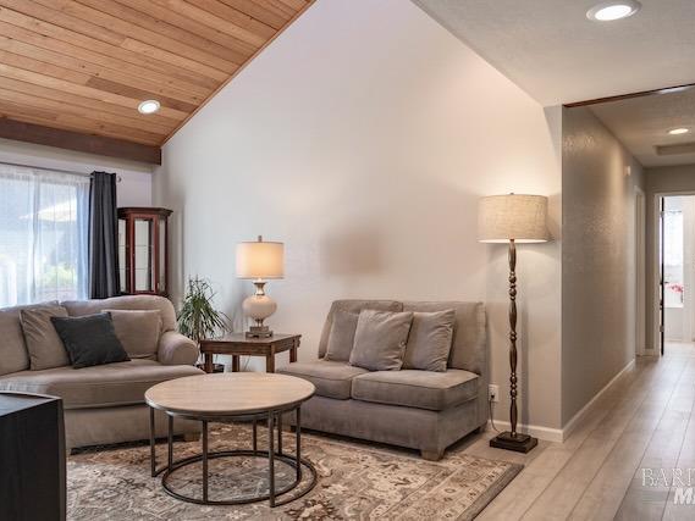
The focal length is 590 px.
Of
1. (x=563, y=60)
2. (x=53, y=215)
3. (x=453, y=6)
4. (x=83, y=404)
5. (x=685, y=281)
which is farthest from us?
(x=685, y=281)

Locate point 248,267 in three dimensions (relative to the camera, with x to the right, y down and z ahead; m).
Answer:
(-0.73, 0.05, 4.40)

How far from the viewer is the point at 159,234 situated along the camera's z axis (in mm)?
5740

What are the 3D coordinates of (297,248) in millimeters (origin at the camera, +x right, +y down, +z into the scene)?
(-420, -102, 4974)

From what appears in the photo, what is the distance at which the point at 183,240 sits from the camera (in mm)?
5911

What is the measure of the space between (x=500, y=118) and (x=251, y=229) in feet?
8.00

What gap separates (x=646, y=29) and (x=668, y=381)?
4022 millimetres

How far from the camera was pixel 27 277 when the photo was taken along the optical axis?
504cm

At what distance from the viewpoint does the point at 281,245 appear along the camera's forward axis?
4.54 meters

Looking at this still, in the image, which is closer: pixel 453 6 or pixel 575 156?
pixel 453 6

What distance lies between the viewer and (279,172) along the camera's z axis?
5.13 m

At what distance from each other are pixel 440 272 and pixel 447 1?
2163 millimetres

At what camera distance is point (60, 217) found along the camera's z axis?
5.33 m

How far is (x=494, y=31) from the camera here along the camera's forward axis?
2.63 metres

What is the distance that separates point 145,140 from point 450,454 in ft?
14.0

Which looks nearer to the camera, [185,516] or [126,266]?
[185,516]

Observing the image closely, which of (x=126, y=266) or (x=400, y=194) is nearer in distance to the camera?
(x=400, y=194)

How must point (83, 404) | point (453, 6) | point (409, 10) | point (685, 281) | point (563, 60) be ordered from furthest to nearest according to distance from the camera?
point (685, 281) → point (409, 10) → point (83, 404) → point (563, 60) → point (453, 6)

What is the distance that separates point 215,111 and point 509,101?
9.58 feet

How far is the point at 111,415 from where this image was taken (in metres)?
3.58

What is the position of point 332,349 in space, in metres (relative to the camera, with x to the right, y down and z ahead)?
(-0.10, 0.64, 4.24)

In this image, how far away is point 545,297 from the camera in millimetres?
3803

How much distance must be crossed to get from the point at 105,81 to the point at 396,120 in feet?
7.90
